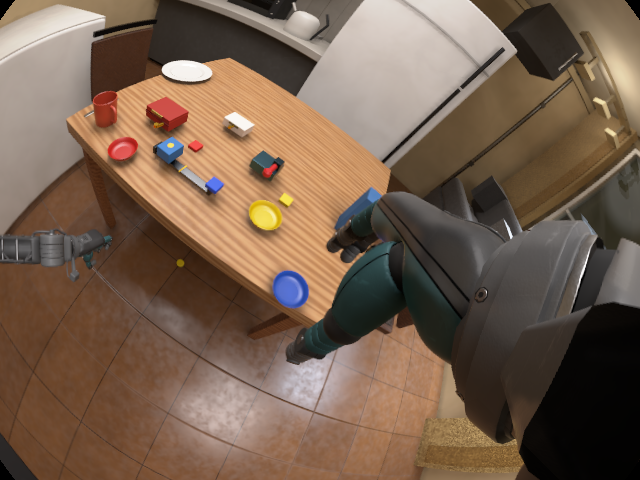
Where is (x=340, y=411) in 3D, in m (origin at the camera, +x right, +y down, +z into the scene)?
(0.127, 1.063, 1.177)

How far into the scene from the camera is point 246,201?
658mm

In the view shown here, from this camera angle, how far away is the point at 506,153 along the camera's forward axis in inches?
84.26

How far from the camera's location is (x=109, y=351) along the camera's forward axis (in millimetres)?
707

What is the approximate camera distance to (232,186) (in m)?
0.655

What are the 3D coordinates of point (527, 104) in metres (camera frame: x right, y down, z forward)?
(2.403, -1.569, 1.612)

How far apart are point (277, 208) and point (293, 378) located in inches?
39.40

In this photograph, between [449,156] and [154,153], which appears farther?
[449,156]

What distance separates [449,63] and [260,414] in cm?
236.9

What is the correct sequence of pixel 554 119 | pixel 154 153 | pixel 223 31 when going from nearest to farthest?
pixel 154 153
pixel 223 31
pixel 554 119

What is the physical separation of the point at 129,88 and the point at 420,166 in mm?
3058

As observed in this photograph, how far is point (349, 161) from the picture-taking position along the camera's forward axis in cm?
107.5

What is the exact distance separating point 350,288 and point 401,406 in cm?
190.3

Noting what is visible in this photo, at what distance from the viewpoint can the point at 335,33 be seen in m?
1.733

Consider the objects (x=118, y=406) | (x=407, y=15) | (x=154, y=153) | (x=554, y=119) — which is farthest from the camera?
(x=554, y=119)

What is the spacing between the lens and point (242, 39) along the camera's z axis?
139.5 centimetres

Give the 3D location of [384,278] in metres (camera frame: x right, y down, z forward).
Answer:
(0.024, 0.015, 0.086)

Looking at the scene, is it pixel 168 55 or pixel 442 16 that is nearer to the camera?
pixel 442 16

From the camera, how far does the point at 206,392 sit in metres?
0.889

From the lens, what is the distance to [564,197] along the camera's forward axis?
1366 mm

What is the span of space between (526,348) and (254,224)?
0.631m

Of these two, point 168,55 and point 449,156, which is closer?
point 168,55

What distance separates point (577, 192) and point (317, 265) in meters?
2.732
